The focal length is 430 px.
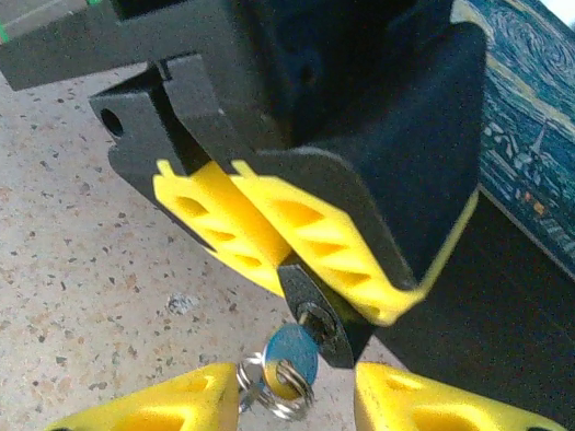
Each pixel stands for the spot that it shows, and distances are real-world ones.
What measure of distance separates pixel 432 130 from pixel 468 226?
66 mm

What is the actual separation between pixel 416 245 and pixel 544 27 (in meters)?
0.192

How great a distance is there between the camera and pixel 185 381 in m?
0.080

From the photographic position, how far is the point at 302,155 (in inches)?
2.33

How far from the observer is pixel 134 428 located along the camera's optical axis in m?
0.071

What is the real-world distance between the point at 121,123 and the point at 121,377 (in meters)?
0.091

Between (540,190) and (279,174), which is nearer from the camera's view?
(279,174)

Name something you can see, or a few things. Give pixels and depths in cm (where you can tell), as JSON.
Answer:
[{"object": "small wire ring", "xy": [264, 388]}, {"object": "thin silvery metal key", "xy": [290, 356]}, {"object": "tiny dark grey metal padlock", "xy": [323, 329], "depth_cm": 9.4}]

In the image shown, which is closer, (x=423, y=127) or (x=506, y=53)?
(x=423, y=127)

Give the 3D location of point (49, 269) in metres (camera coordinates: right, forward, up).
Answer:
(-0.078, 0.141, -0.018)

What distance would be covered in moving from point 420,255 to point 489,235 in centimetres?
6.2

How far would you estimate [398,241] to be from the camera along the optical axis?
0.069 m

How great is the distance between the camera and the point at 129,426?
0.070 meters

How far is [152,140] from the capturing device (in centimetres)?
7.4

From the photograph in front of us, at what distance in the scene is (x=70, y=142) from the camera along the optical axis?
0.168 m

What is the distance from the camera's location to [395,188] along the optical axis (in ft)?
0.217

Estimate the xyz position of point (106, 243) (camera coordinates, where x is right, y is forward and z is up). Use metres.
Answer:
(-0.065, 0.153, -0.010)

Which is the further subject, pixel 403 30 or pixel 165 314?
pixel 165 314
